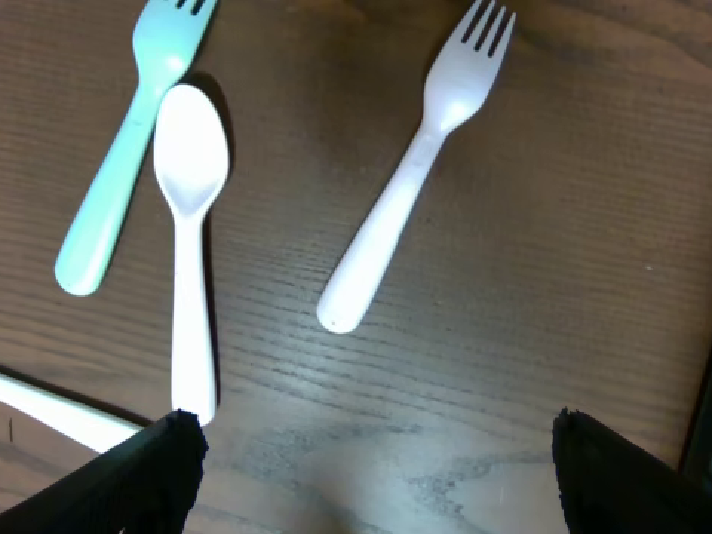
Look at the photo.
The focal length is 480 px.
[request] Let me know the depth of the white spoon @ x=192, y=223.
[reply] about 21.7cm
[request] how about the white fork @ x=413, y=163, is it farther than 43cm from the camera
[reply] nope
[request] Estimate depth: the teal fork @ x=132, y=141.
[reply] about 21.3cm
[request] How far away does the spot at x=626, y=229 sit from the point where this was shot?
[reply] about 21.5cm
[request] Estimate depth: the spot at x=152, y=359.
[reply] about 24.2cm
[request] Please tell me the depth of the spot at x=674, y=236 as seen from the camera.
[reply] about 21.4cm
